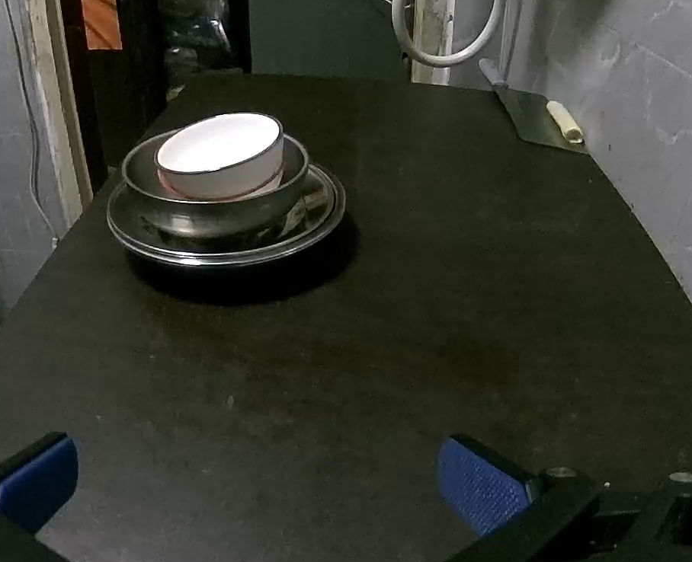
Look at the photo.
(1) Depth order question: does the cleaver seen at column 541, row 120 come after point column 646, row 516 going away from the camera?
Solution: yes
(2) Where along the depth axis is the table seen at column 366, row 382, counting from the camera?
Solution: The table seen at column 366, row 382 lies at roughly 30.2 cm from the camera.
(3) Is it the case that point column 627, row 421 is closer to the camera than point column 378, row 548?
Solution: no
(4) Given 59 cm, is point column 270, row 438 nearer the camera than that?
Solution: yes
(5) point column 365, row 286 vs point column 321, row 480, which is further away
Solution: Of point column 365, row 286 and point column 321, row 480, the one sitting further away is point column 365, row 286.
